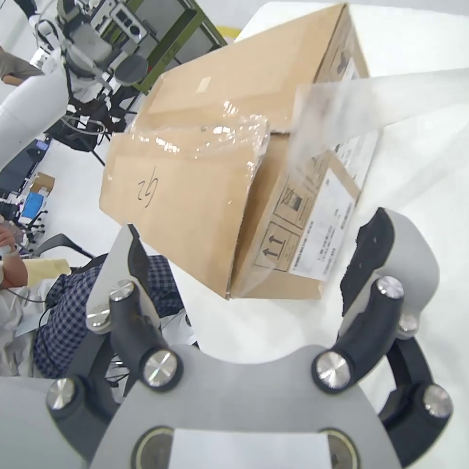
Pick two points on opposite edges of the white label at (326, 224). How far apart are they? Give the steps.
Real span ≈ 10.0 cm
Edge pixels: (307, 277), (342, 184)
Apparent span = √((342 − 307)² + (277 − 184)²) = 99 px
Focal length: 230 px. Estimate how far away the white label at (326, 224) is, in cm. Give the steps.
Distance = focal length × real span ÷ apparent span = 230 × 10.0 ÷ 99 = 23.2 cm
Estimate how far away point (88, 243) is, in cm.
221.9
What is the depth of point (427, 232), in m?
0.22
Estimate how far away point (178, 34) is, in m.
1.40
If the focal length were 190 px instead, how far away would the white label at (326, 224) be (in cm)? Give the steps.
Distance = focal length × real span ÷ apparent span = 190 × 10.0 ÷ 99 = 19.2 cm
